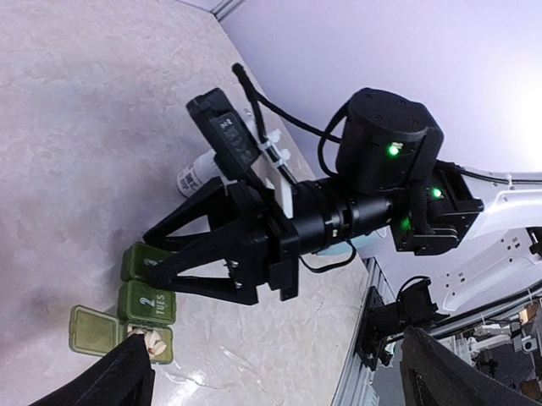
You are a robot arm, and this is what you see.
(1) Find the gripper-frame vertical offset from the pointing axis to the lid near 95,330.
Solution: down 1.8 inches
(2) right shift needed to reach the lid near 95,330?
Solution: no
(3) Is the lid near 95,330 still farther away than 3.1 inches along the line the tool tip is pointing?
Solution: no
